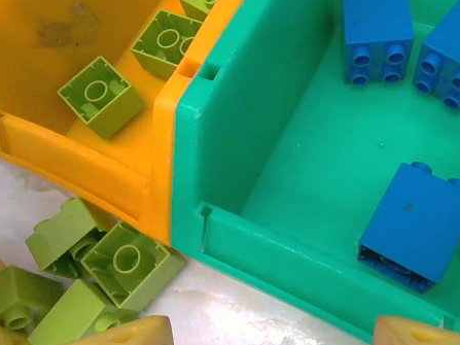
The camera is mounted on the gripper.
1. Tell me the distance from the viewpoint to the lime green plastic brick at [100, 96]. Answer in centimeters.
About 23 cm.
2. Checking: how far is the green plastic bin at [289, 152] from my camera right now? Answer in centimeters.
About 21 cm.
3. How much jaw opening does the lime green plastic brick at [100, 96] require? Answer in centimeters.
About 4 cm.
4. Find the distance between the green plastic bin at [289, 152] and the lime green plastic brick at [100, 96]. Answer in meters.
About 0.11 m.
